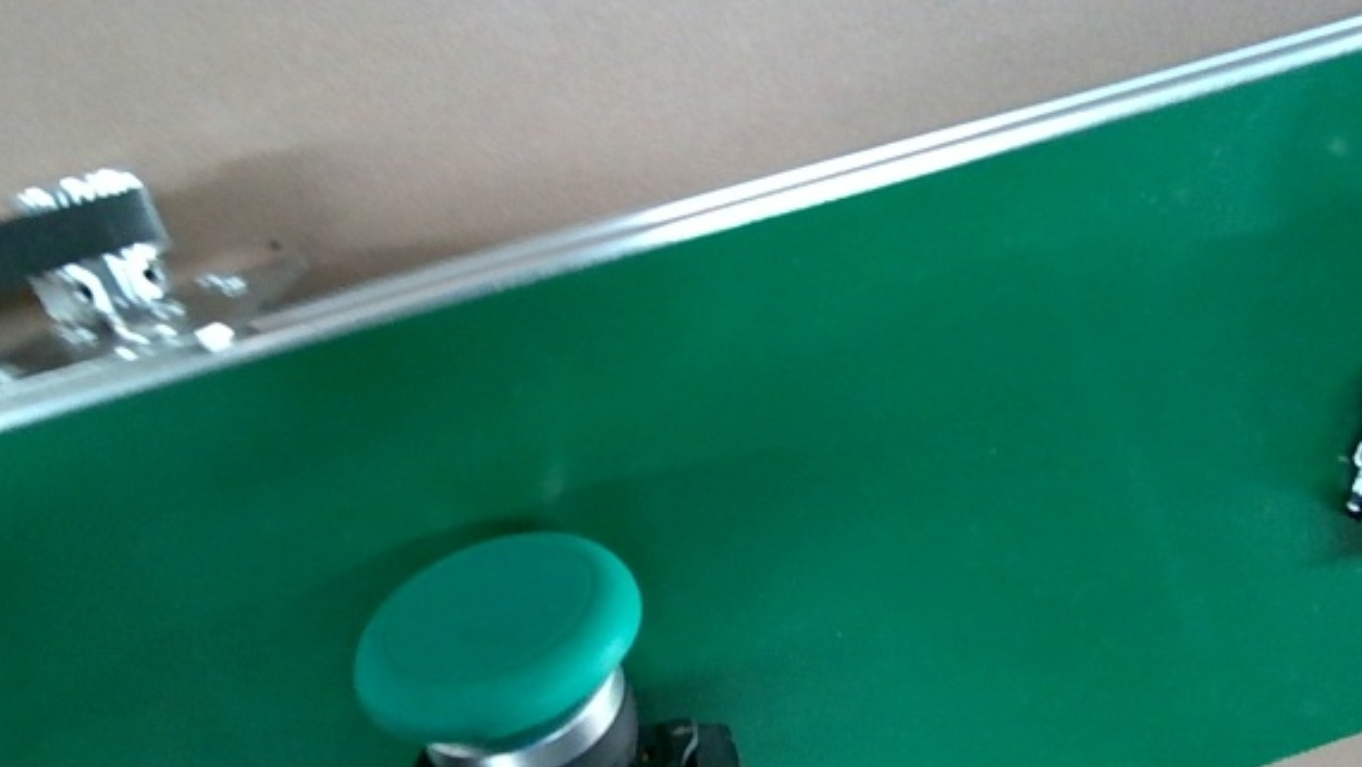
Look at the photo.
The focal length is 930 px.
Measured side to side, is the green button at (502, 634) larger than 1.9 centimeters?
yes

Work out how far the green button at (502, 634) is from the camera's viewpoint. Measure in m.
Depth: 0.127 meters.

